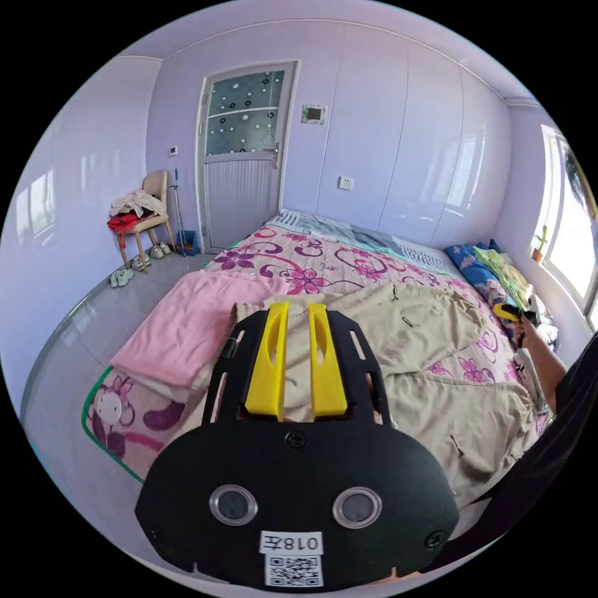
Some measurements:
Input: Roughly how far is the spot at pixel (188, 372) from the spot at pixel (379, 225) in the actual scene? Tell me briefly.
Output: About 155.7cm.
Input: Roughly how far is the spot at pixel (422, 246) from the spot at pixel (168, 170) in the actual scene? Tell me briefly.
Output: About 253.3cm.
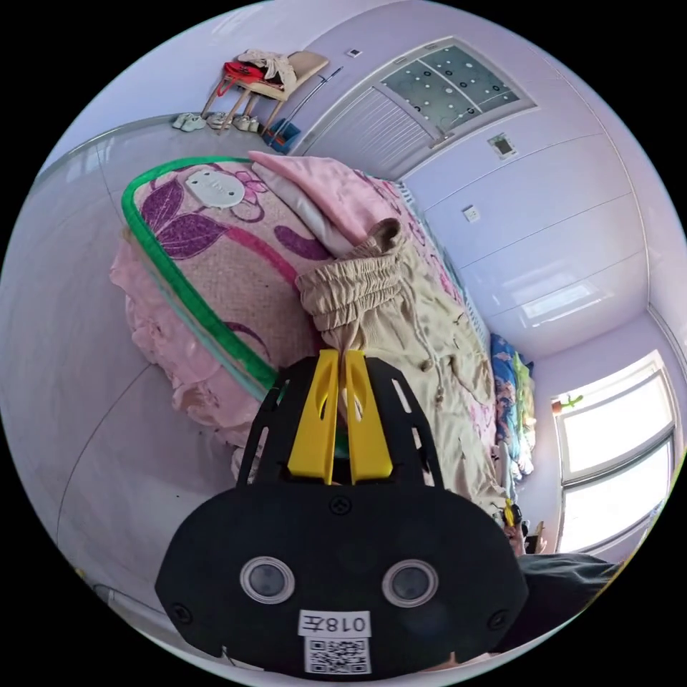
Input: Roughly how far is the spot at pixel (429, 185) from the spot at pixel (448, 354) in the actual scene? Tell me briefly.
Output: About 139.8cm.
Input: Roughly how far is the spot at pixel (351, 252) from the spot at pixel (472, 278) in the actual scene? Tell me briefly.
Output: About 163.8cm.
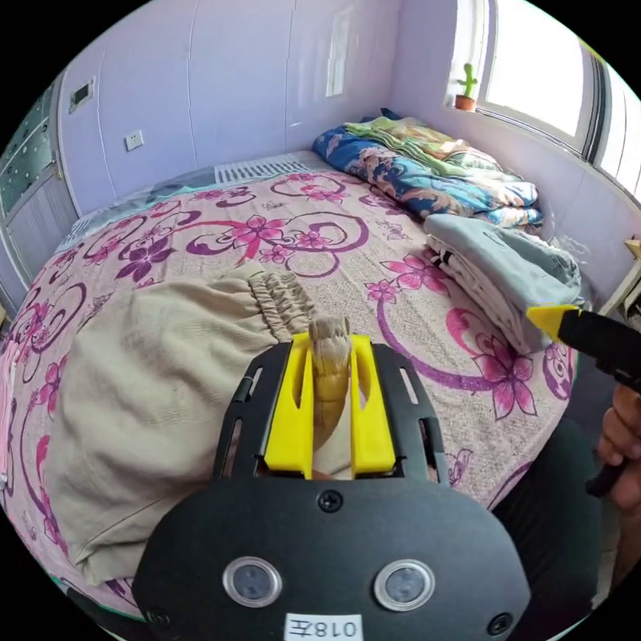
Input: Roughly how far is the spot at pixel (322, 205) from the spot at pixel (250, 214) in the actual scene? Tell me briefly.
Output: About 19.0cm.
Input: Roughly how far is the spot at pixel (476, 243) from the spot at pixel (440, 332) in the actual scene? Tell me briefly.
Output: About 19.5cm.
